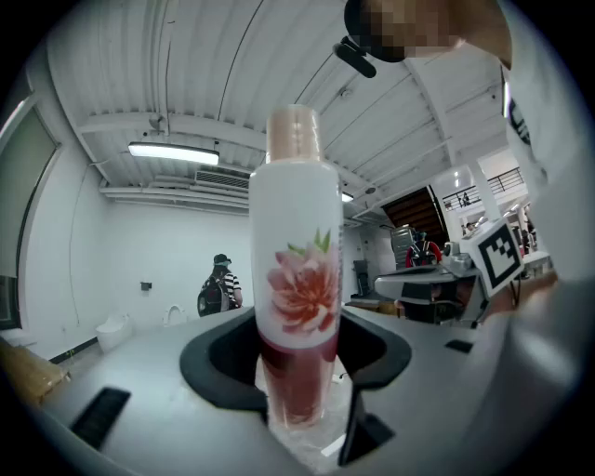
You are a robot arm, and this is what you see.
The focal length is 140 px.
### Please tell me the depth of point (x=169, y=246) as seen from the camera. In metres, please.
2.10 meters

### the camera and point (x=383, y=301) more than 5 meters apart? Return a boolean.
False

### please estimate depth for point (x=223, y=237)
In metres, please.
2.70 meters

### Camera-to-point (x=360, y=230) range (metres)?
5.21 meters

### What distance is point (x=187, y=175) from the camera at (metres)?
2.04 meters

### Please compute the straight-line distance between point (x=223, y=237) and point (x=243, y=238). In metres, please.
0.41 meters

